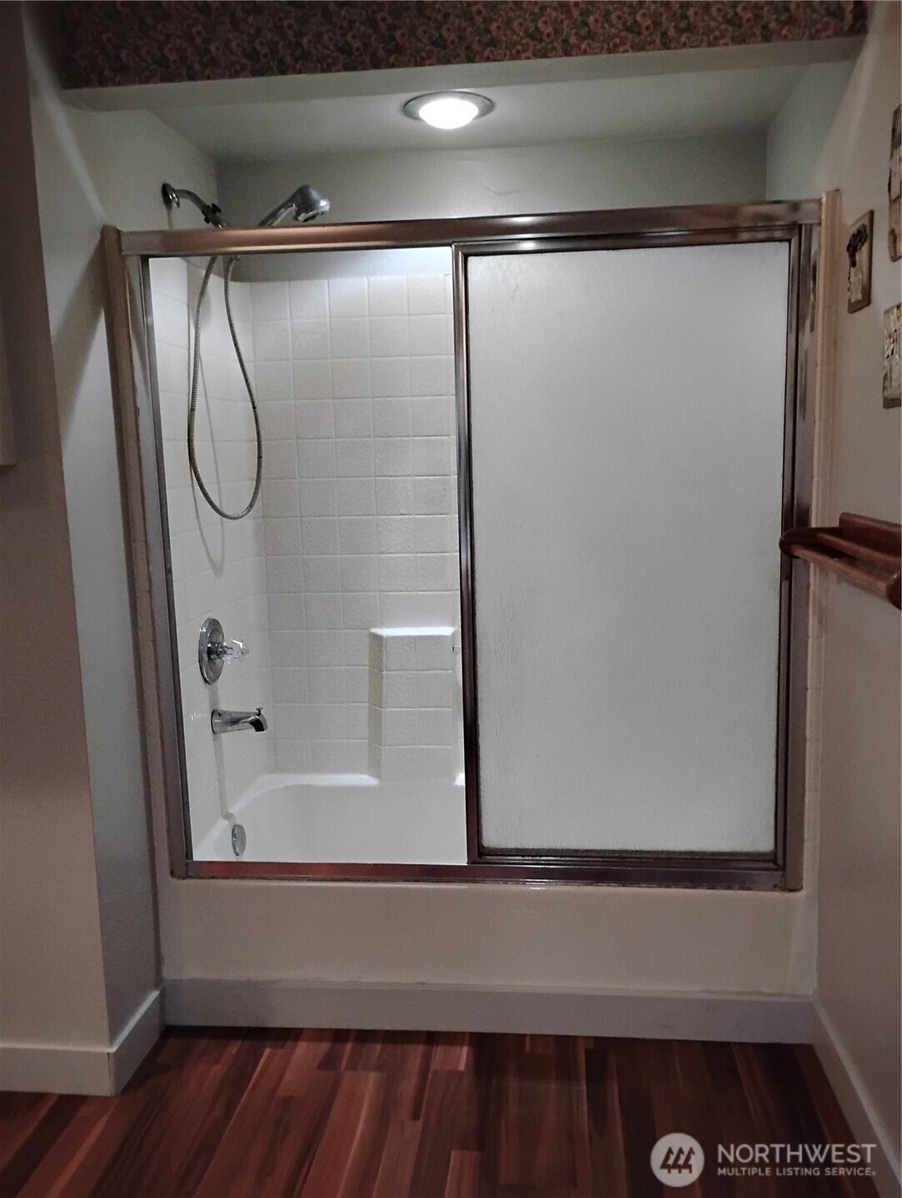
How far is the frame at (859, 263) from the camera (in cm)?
180.0
